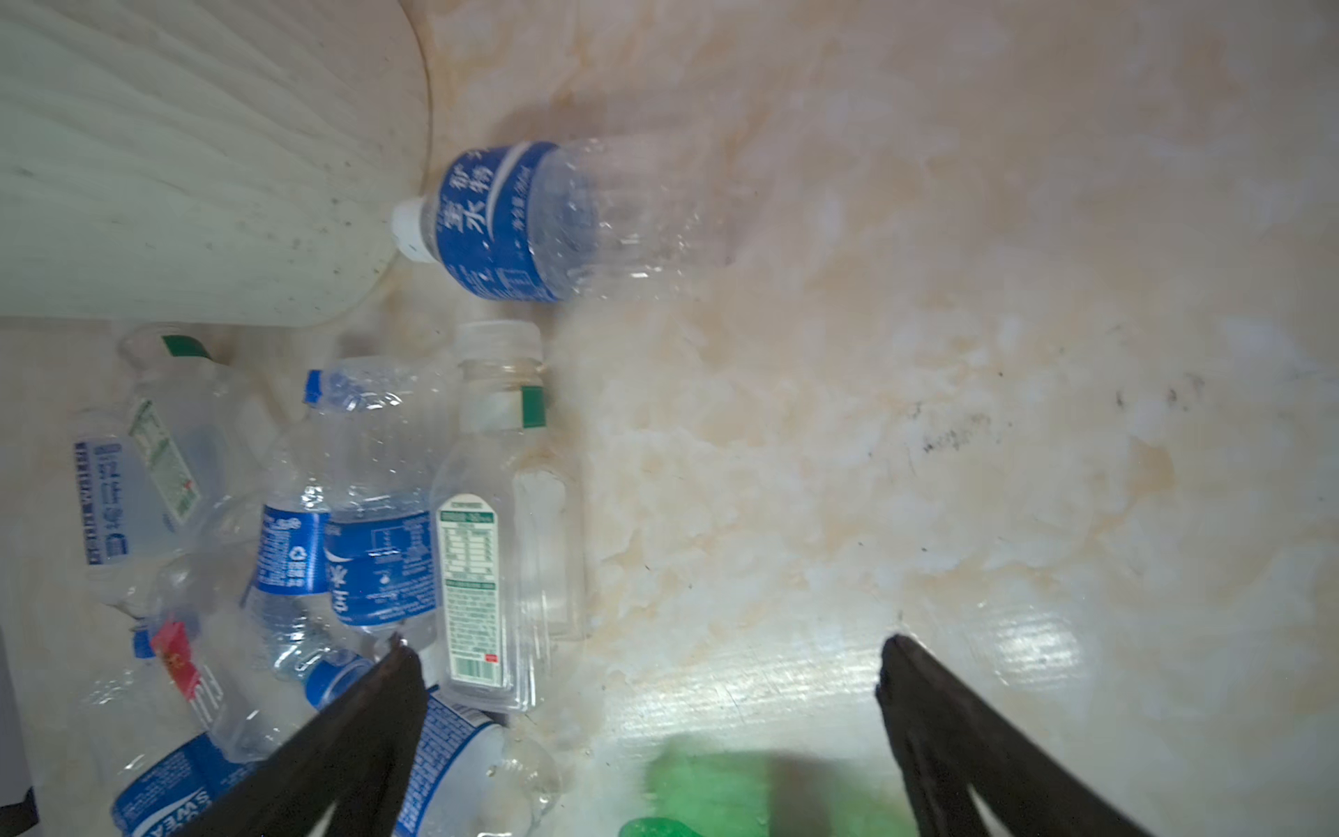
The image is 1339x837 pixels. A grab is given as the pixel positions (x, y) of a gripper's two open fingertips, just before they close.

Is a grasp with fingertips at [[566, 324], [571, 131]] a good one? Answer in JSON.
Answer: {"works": true}

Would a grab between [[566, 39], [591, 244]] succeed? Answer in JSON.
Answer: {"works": false, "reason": "finger_hits_object"}

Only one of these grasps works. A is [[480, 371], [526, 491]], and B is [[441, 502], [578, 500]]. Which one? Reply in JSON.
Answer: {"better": "B", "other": "too_narrow"}

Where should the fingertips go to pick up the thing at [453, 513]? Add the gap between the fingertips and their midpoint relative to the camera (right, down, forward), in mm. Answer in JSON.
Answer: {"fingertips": [[446, 421], [577, 490]], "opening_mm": 80, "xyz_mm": [-69, 26, 230]}

